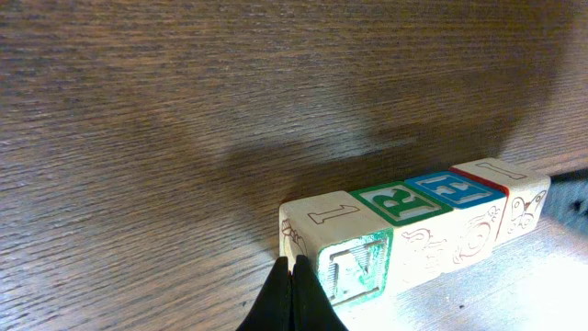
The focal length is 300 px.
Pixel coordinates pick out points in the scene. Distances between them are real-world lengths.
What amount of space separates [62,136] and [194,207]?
0.041m

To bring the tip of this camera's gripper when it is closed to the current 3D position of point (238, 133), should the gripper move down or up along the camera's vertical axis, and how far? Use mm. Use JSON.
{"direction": "up", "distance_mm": 44}

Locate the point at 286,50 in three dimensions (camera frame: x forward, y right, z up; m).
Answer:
(0.095, -0.003, 0.037)

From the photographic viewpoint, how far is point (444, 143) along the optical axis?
141mm

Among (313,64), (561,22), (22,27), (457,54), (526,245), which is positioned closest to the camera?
(22,27)

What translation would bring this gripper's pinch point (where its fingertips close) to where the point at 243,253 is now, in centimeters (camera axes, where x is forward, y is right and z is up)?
(1.9, -1.9, 0.0)

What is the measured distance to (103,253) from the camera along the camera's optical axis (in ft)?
0.302

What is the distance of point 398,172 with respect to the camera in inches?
5.29

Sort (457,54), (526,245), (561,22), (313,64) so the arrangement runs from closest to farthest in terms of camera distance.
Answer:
(313,64)
(457,54)
(561,22)
(526,245)

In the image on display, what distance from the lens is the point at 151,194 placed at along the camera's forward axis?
0.303 ft

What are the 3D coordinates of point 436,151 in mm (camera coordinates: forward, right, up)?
(141, 67, 7)

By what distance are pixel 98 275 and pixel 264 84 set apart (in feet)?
0.264

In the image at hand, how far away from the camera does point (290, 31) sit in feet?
0.308

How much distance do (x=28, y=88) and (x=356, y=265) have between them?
102 millimetres

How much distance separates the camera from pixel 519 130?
16.4 centimetres

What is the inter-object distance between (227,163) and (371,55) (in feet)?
0.212

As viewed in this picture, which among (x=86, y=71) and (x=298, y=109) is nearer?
(x=86, y=71)

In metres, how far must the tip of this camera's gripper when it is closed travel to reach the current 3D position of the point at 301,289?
0.025

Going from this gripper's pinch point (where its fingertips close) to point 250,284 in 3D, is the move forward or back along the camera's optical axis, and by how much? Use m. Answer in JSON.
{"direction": "forward", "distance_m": 0.025}

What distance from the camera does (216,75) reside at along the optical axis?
0.089 metres

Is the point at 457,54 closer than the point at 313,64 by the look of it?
No

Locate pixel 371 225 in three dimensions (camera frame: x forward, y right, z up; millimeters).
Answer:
(99, 25, -20)

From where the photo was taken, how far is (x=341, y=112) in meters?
0.112

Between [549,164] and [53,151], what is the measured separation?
25.5cm

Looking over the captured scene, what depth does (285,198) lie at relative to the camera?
0.373 feet

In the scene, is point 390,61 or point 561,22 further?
point 561,22

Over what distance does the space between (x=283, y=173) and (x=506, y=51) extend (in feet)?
0.399
